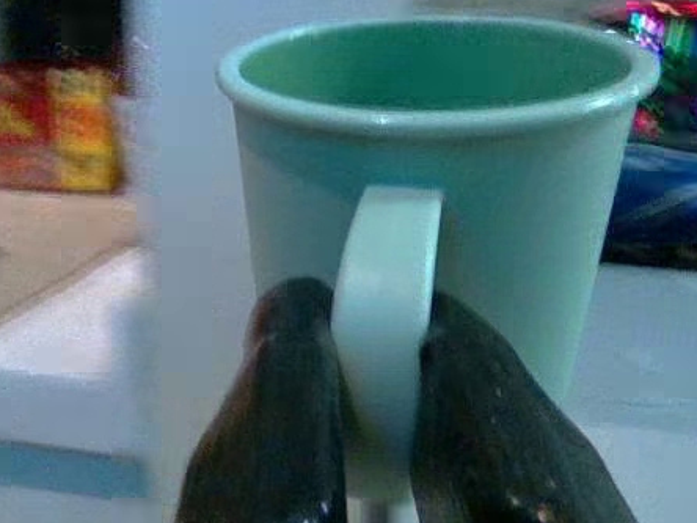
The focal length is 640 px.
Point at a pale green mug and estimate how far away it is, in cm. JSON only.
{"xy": [423, 154], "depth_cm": 9.3}
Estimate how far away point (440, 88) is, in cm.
16.0
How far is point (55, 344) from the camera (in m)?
0.350
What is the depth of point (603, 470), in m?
0.065
